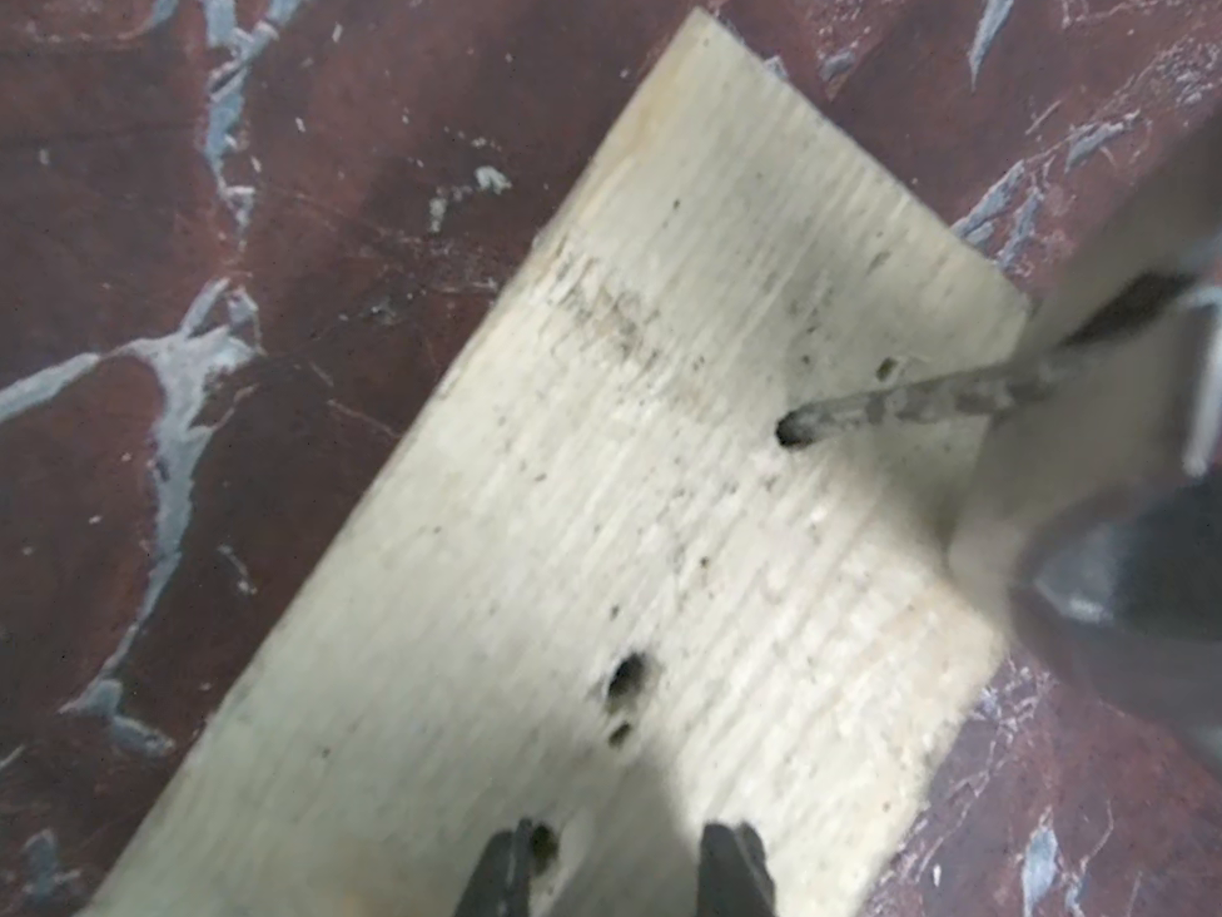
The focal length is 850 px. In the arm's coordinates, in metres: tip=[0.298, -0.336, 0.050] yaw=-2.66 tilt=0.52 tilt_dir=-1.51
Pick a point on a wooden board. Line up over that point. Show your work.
Wooden board: pixel (584, 611)
Where the gripper would land: (606, 845)
Error right in the picture ≈ -0.001 m
Error up in the picture ≈ 0.026 m
Picture right, in the arm's axes = (cos(yaw), sin(yaw)) = (cos(-2.66), sin(-2.66)) = (-0.886, -0.463)
Picture up, in the arm's axes = (-sin(yaw), cos(yaw)) = (0.463, -0.886)
Move = error right * picture right + error up * picture up = -0.001 * (-0.886, -0.463) + 0.026 * (0.463, -0.886) = (0.013, -0.023) m
Target = tip + move = (0.298, -0.336) + (0.013, -0.023) = (0.311, -0.359) m
Distance to move = sqrt(0.013^2 + (-0.023)^2) = 0.026 m
Already lined up (within 0.02 m)? 0.026 >= 0.02, so no
